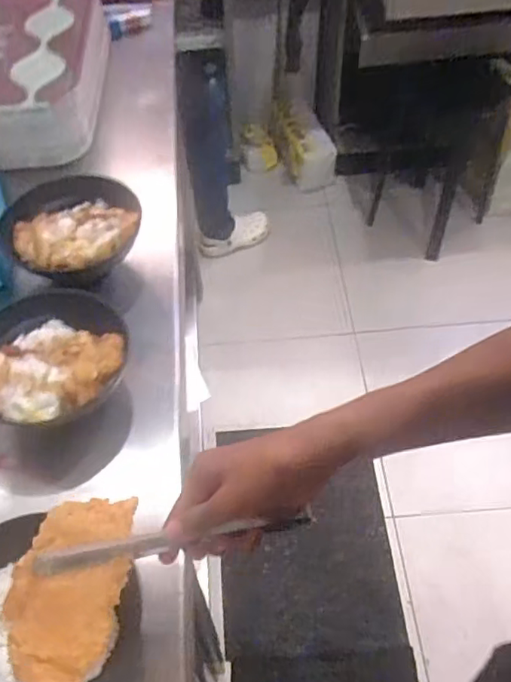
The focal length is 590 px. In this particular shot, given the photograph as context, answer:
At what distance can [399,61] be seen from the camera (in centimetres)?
176.9

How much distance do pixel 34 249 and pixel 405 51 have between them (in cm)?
131.1

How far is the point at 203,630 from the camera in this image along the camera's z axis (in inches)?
45.78

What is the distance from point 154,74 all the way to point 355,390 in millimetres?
925

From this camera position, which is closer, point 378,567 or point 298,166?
point 378,567

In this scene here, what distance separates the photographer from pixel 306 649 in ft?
3.876

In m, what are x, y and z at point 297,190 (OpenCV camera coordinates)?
(0.142, -0.492, 2.191)

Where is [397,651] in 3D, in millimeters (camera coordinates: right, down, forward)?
(313, 680, 1193)

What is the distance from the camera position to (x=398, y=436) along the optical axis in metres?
0.409

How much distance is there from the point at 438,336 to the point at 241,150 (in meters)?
0.979

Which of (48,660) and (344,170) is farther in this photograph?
(344,170)

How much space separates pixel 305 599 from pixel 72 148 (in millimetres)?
994

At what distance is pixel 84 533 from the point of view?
426 millimetres

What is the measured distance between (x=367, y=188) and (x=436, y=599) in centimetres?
141.0

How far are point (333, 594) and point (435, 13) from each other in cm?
138.2

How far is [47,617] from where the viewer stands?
40.0cm

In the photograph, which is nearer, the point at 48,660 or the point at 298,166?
the point at 48,660

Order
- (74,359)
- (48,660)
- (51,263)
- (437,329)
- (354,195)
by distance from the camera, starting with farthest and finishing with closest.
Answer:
(354,195), (437,329), (51,263), (74,359), (48,660)

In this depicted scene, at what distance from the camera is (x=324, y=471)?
410mm

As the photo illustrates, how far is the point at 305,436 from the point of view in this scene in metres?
0.401

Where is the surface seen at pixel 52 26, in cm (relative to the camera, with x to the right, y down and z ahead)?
(-33.5, -49.7, 108.0)

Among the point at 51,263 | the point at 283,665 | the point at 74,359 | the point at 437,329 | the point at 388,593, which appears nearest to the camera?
the point at 74,359

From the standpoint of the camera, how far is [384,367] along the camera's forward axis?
175.2cm
